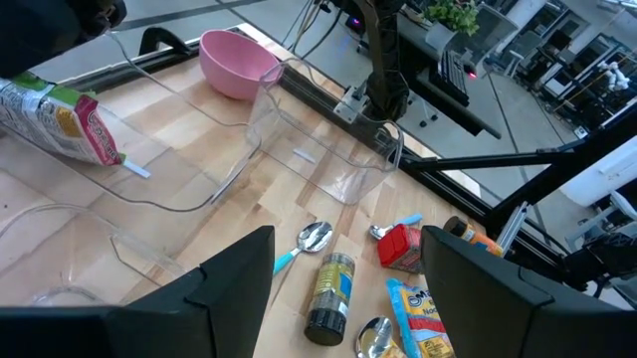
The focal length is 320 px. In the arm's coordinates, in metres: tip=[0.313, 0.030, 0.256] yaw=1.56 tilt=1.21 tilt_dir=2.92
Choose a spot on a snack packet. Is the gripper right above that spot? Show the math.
Snack packet: at (47, 112)
Spot straight below the gripper: below the picture
Offset right in the picture ≈ -0.203 m
Offset up in the picture ≈ 0.194 m
Picture right, in the arm's axes = (cos(yaw), sin(yaw)) = (cos(1.56), sin(1.56)) = (0.011, 1.000)
Picture up, in the arm's axes = (-sin(yaw), cos(yaw)) = (-1.000, 0.011)
Move = offset right · picture right + offset up · picture up = -0.203 · (0.011, 1.000) + 0.194 · (-1.000, 0.011) = (-0.196, -0.201) m
New position = tip + move = (0.313, 0.030) + (-0.196, -0.201) = (0.117, -0.171) m
Distance to move = √((-0.196)² + (-0.201)²) = 0.281 m
Lined up (within 0.02 m)? 0.281 ≥ 0.02, so no
